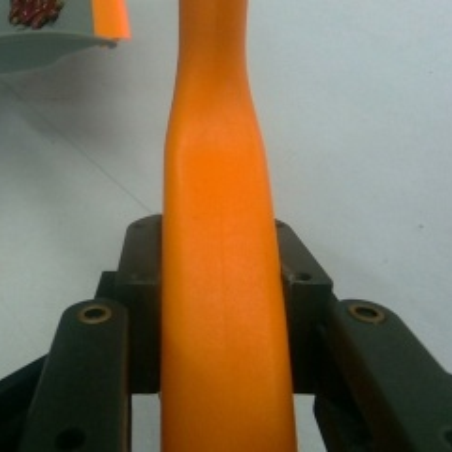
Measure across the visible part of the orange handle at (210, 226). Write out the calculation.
True size ≈ 2.3 cm
Edge pixels: (162, 226), (274, 226)
Apparent size = 274 - 162 = 112 px
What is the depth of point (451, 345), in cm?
17.3
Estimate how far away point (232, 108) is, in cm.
9.3
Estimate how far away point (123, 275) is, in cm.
8.0
